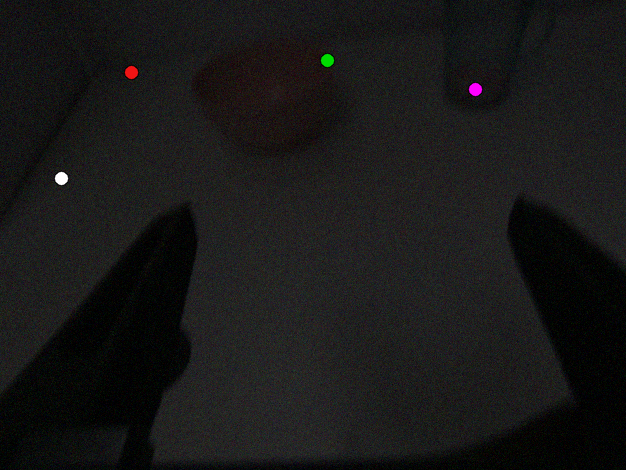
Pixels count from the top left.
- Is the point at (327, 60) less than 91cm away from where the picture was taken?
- yes
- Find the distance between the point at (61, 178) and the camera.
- Roughly 47.9cm from the viewpoint.
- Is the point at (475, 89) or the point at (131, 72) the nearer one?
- Pretty sure it's the point at (475, 89).
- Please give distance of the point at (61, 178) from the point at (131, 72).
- Estimated: 25.6cm.
